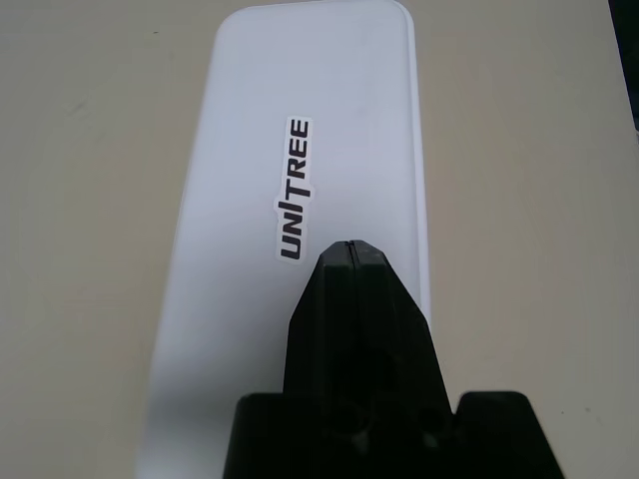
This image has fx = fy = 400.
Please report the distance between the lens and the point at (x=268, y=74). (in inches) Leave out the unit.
5.9
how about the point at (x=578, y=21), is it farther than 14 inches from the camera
no
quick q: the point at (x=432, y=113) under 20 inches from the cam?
yes
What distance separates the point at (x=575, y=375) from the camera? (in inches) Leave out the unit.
4.8
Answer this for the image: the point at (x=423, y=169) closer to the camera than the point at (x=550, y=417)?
no
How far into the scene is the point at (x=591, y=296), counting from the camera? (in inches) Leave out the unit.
5.1
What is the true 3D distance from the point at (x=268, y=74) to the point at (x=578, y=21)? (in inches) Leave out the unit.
5.5
